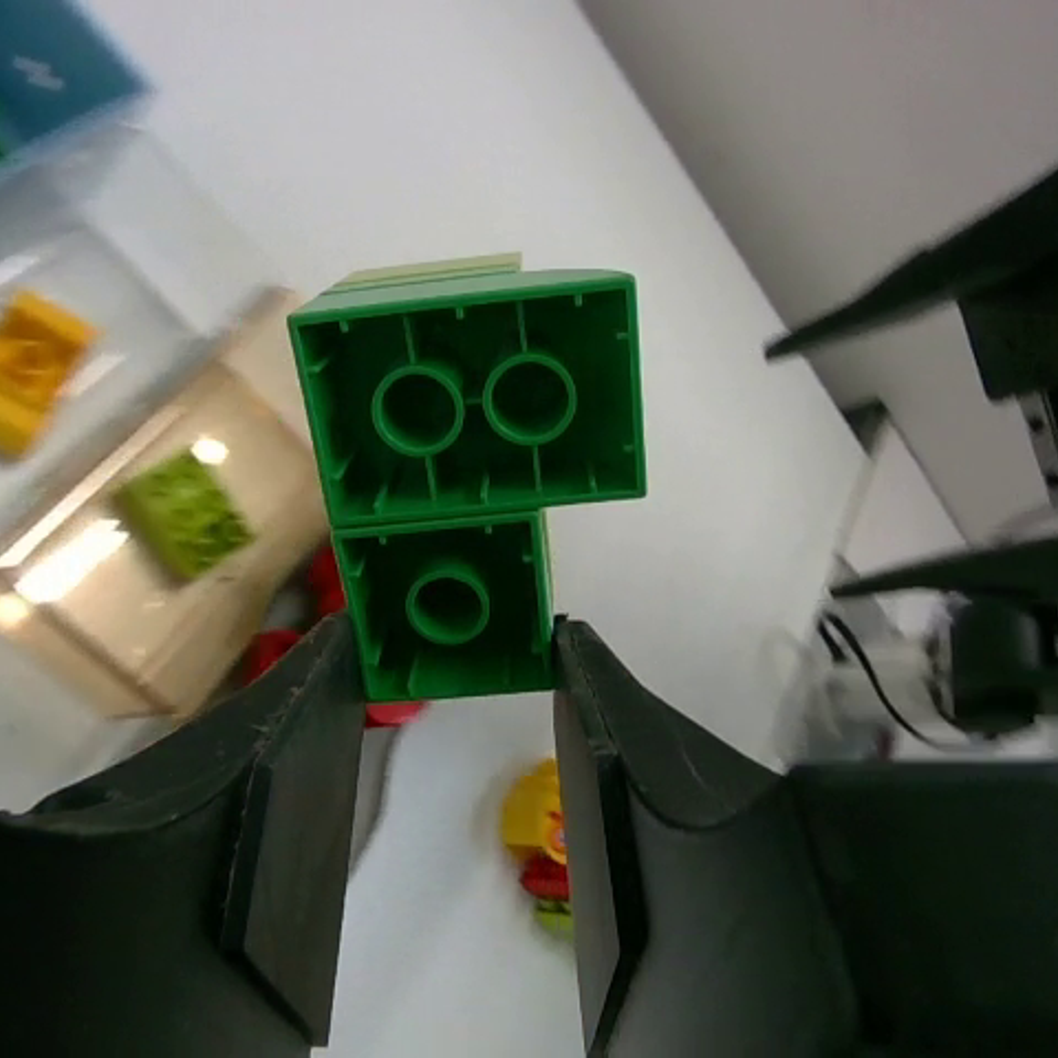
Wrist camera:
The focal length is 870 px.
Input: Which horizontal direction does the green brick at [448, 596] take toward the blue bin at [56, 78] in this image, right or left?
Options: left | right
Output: left
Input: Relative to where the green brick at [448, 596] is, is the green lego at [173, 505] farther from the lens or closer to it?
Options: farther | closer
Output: farther
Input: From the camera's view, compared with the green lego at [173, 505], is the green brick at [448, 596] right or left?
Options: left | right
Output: right
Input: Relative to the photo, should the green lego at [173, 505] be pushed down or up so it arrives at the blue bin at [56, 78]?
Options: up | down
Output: up
